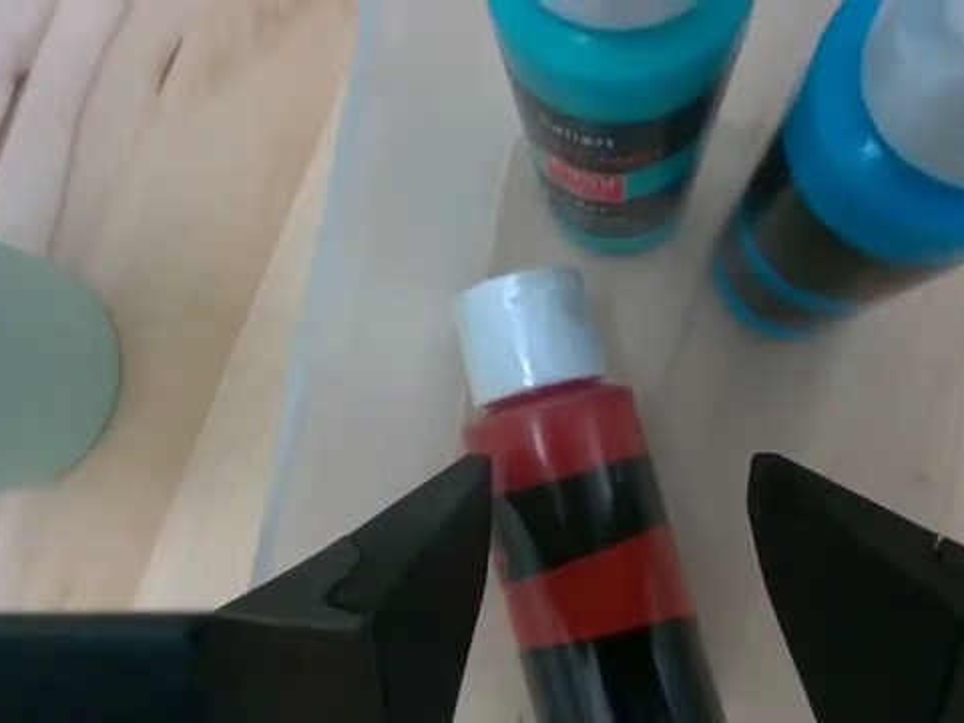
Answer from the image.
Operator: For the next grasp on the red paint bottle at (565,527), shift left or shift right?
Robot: I'm going with left.
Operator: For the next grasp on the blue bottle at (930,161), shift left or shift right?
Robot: I'm going with right.
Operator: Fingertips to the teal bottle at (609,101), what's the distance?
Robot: 6.0 cm in a straight line.
